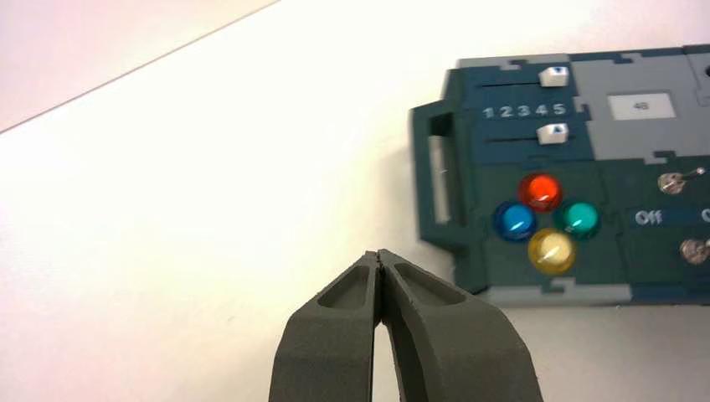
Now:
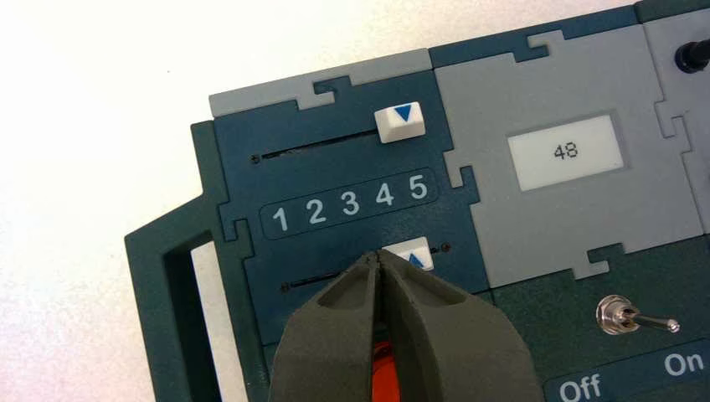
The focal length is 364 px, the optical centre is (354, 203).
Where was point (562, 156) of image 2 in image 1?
[638, 108]
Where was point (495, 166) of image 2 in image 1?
[600, 106]
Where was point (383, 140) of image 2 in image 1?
[542, 85]
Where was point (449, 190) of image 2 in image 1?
[575, 113]
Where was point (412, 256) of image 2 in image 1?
[557, 131]
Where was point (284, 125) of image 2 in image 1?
[493, 74]
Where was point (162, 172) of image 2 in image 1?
[387, 119]
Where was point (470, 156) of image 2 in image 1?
[587, 100]
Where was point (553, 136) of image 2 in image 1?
[634, 98]
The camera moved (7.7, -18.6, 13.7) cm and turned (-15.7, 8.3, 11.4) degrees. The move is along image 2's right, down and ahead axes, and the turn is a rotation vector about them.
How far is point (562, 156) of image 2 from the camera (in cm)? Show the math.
In image 1: (638, 108)
Lens distortion: small
With the camera's turn undone = (638, 108) rotated by (15.7, -8.3, -11.4) degrees = (558, -48)
Parallax in y = -48 - 156 = -204 px
Pixels from centre = -48 - 203 = -251 px
Depth = (focal length × move down - pixels from centre × move ahead) / parallax = (364 × (-18.6) - (-251) × 13.7) / (-204) = (-6770.4 - (-3438.7)) / (-204) = -3331.7 / (-204) = 16.3 cm
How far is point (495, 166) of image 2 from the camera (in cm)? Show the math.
In image 1: (600, 106)
Lens distortion: small
With the camera's turn undone = (600, 106) rotated by (15.7, -8.3, -11.4) degrees = (522, -45)
Parallax in y = -45 - 166 = -211 px
Pixels from centre = -45 - 203 = -248 px
Depth = (focal length × move down - pixels from centre × move ahead) / parallax = (364 × (-18.6) - (-248) × 13.7) / (-211) = (-6770.4 - (-3397.6)) / (-211) = -3372.8 / (-211) = 16.0 cm
